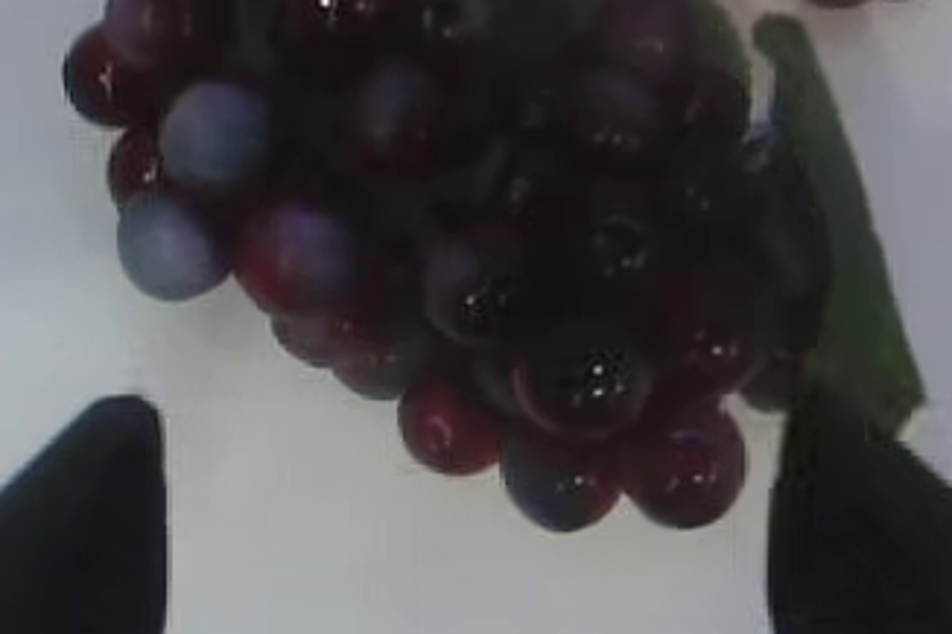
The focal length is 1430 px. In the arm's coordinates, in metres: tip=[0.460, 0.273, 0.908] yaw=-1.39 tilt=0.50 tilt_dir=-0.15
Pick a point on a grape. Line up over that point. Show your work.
Grape: at (489, 86)
Where the gripper would land: (337, 382)
Gap right in the image ≈ 0.022 m
Gap up in the image ≈ 0.047 m
Image right, in the arm's axes = (cos(yaw), sin(yaw)) = (cos(-1.39), sin(-1.39)) = (0.180, -0.984)
Image up, in the arm's axes = (-sin(yaw), cos(yaw)) = (0.984, 0.180)
Move = gap right × image right + gap up × image up = 0.022 × (0.180, -0.984) + 0.047 × (0.984, 0.180) = (0.050, -0.013) m
New position = tip + move = (0.460, 0.273) + (0.050, -0.013) = (0.510, 0.260) m
Length of the move = √(0.050² + (-0.013)²) = 0.052 m
Lined up to begin with (within 0.02 m)? 0.052 ≥ 0.02, so no
